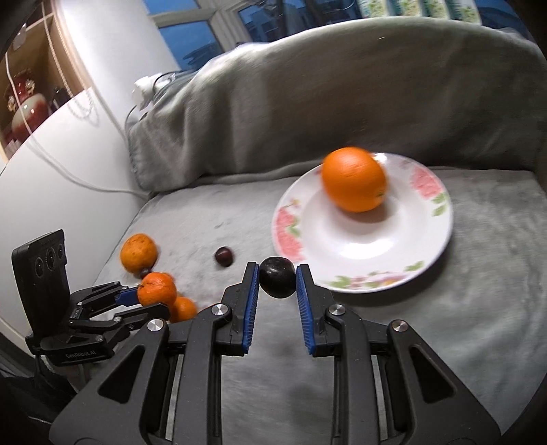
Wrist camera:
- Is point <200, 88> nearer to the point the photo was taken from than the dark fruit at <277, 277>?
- no
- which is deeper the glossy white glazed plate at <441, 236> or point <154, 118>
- point <154, 118>
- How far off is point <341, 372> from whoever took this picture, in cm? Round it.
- 5 centimeters
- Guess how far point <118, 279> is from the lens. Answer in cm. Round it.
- 31 centimeters
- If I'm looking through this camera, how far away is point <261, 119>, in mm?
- 259 millimeters
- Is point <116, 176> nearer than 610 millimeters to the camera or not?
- yes
